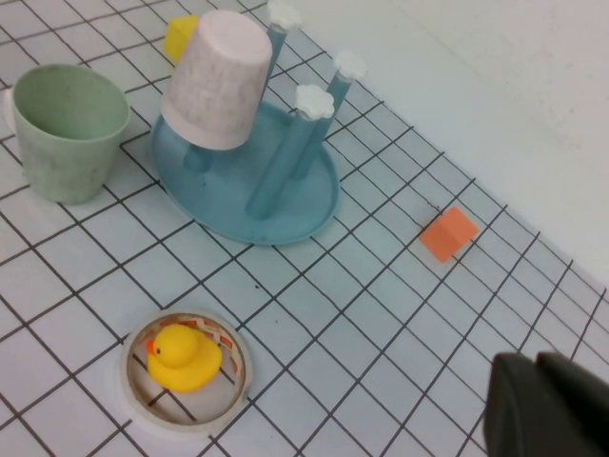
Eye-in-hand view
Q1. Judging by the image, how wide do you think the orange cube is? In inches, please.
A1. about 1.9 inches

Q2. Camera distance of the orange cube? In inches, please.
A2. about 22.0 inches

Q3. How far from the camera would you say the duck is? In inches, please.
A3. about 14.8 inches

